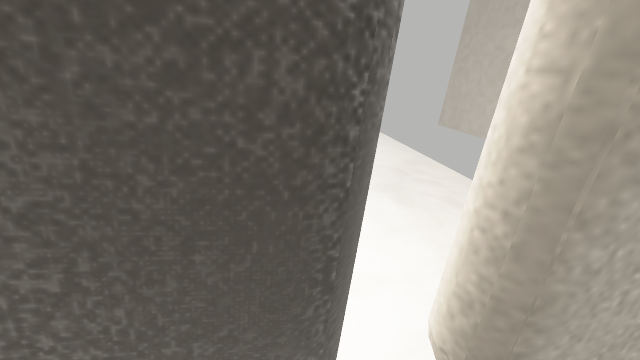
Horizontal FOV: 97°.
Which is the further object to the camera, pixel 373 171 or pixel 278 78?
pixel 373 171

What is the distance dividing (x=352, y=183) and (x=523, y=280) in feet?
0.462

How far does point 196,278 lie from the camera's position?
116 mm

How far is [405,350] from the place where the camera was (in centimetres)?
135.6

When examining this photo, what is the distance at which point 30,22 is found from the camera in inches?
3.04

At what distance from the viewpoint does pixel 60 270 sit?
0.340 feet

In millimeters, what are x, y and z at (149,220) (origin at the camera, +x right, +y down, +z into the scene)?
(-62, 15, 103)

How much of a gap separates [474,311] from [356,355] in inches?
51.63

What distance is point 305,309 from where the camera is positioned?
0.137m

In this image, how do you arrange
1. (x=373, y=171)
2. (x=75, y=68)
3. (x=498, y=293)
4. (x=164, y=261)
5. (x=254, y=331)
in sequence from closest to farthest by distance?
1. (x=75, y=68)
2. (x=164, y=261)
3. (x=254, y=331)
4. (x=498, y=293)
5. (x=373, y=171)

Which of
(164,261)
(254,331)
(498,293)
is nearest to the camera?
(164,261)

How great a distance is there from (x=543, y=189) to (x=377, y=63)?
12.8 centimetres

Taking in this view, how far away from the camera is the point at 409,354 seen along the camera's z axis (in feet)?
4.392

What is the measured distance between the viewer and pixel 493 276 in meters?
0.188

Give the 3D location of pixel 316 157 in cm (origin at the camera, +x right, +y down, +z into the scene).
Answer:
(-0.1, -0.9, 10.9)

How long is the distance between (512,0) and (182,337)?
1041.8 cm

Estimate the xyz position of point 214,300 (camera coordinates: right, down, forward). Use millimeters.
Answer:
(-45, 52, 122)

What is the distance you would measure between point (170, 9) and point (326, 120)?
0.058 metres

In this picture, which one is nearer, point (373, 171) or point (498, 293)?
point (498, 293)

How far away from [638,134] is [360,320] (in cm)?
155.6

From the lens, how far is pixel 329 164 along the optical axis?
0.113 metres

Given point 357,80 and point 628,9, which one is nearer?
point 357,80

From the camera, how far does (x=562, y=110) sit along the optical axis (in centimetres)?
15.0
